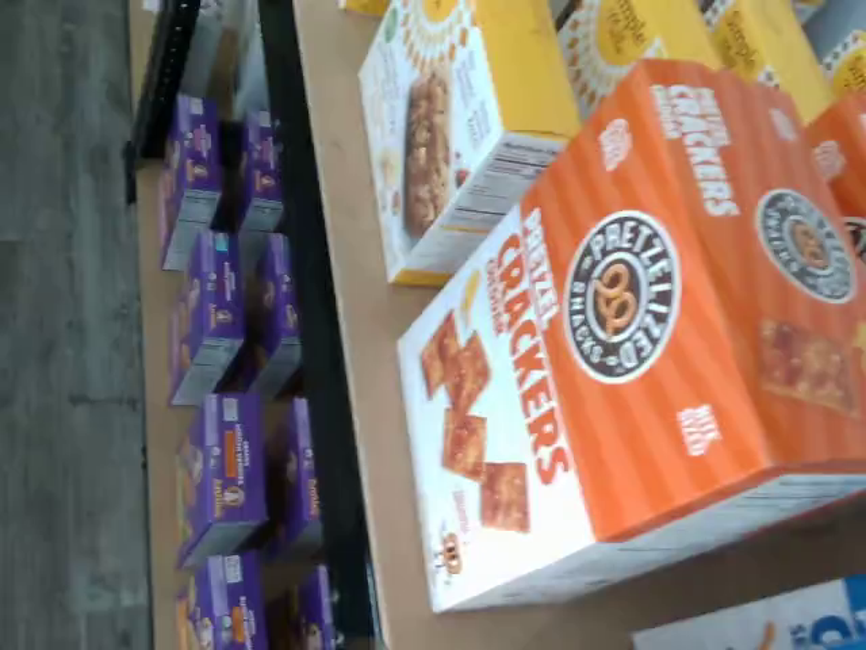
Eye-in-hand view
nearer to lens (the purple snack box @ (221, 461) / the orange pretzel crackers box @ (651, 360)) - the orange pretzel crackers box
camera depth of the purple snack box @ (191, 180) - 96.1 centimeters
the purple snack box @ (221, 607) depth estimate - 76.7 centimeters
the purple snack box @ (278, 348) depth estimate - 95.0 centimeters
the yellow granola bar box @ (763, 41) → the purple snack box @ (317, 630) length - 65.1 centimeters
